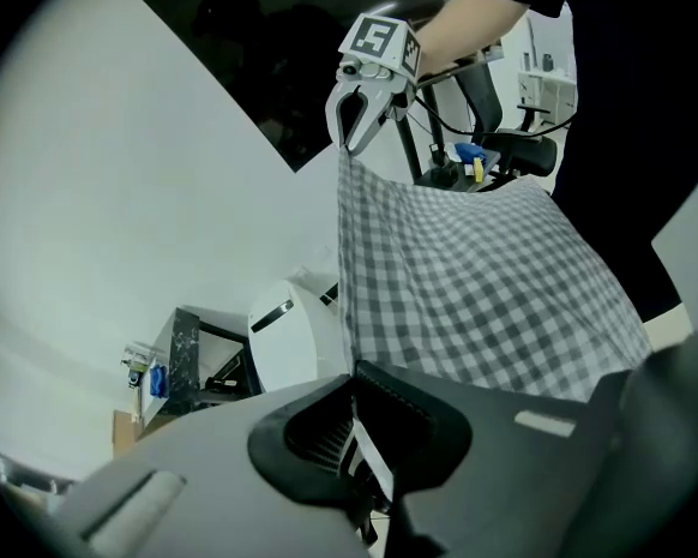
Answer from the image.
Distance between the spot at pixel (x=326, y=394) and the spot at pixel (x=282, y=268) please
(in cm)
99.8 centimeters
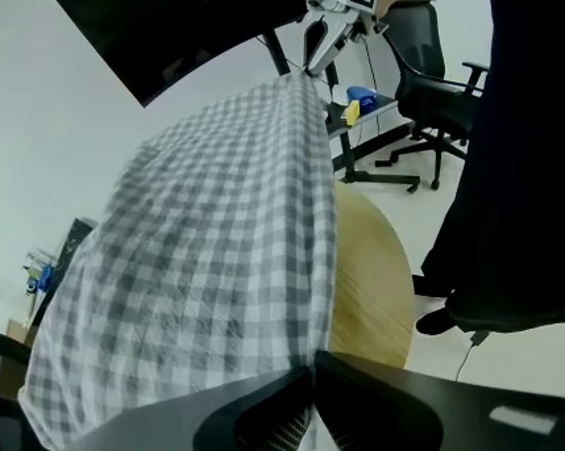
Distance between the spot at pixel (x=424, y=111) and the spot at pixel (x=382, y=261) please
(in cm)
103.9 centimeters
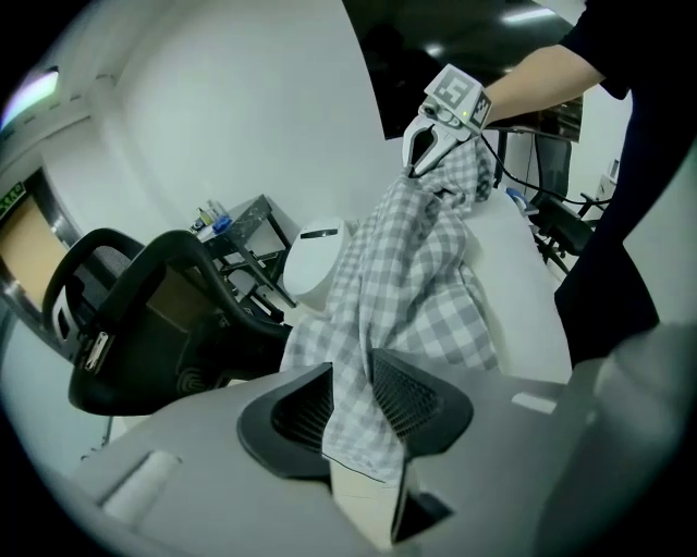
Distance between the spot at pixel (x=289, y=184) and the spot at pixel (x=314, y=296) please
(in cm)
81.8 centimeters
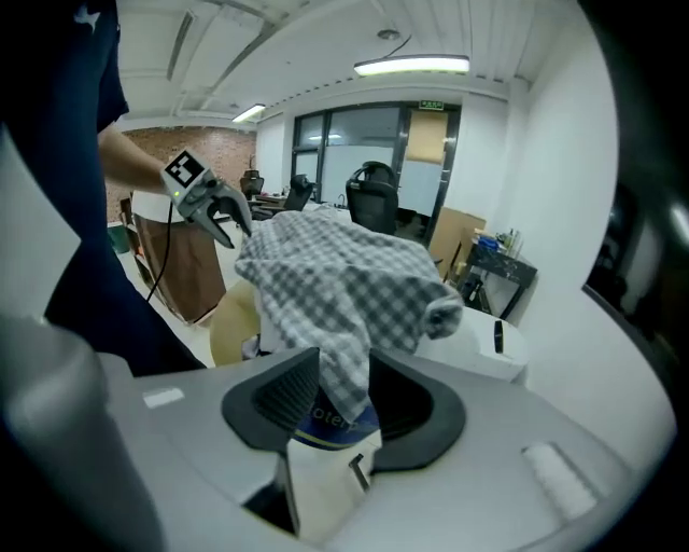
Distance between the spot at pixel (x=322, y=123) and the spot at pixel (x=424, y=156) please
(in cm)
229.6 centimeters
